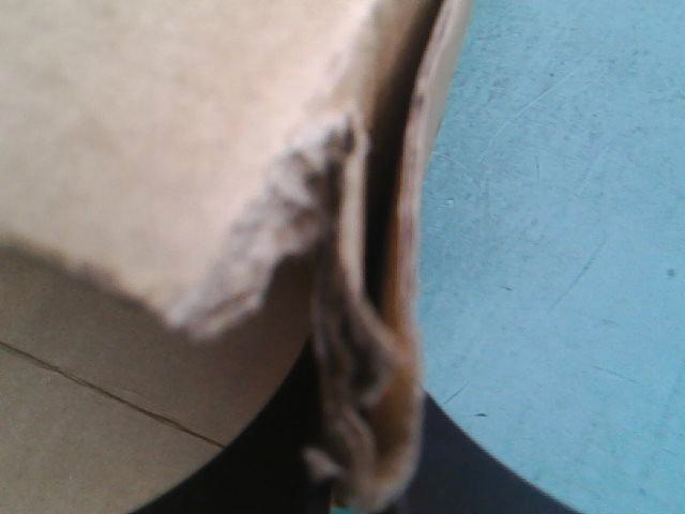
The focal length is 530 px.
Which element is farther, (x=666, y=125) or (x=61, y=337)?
(x=666, y=125)

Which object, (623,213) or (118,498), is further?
(623,213)

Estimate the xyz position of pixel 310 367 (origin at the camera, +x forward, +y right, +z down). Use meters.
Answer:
(0.100, -0.006, 0.026)

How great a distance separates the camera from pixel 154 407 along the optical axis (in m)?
0.217

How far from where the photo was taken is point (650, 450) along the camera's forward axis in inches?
8.52

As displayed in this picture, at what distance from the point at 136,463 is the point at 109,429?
17 mm

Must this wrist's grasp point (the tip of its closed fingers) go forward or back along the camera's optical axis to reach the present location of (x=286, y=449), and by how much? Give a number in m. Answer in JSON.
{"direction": "back", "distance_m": 0.048}

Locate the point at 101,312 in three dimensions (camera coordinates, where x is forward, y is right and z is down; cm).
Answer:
(22.6, -10.2, 3.4)

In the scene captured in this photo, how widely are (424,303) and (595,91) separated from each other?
146 millimetres

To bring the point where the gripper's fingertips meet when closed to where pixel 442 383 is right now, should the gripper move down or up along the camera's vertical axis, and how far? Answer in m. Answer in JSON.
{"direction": "down", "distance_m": 0.033}

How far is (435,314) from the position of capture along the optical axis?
237 mm

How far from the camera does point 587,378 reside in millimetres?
226

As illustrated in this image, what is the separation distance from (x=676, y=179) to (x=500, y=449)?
15.6 centimetres

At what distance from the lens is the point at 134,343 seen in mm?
223

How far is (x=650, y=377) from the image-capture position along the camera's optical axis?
0.226 metres

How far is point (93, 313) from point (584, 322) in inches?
8.36

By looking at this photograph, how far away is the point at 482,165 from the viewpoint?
26.3 centimetres

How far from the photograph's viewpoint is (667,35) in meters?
0.289

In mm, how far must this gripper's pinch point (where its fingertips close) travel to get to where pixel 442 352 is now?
118

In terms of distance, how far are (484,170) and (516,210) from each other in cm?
2.5

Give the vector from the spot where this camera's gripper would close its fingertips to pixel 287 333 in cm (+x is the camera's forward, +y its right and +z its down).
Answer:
(10.3, -2.5, 1.1)

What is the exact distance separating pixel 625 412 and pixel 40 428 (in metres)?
0.239

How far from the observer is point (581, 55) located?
285 millimetres

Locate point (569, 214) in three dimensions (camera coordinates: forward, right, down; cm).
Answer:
(25.3, 10.8, -0.8)
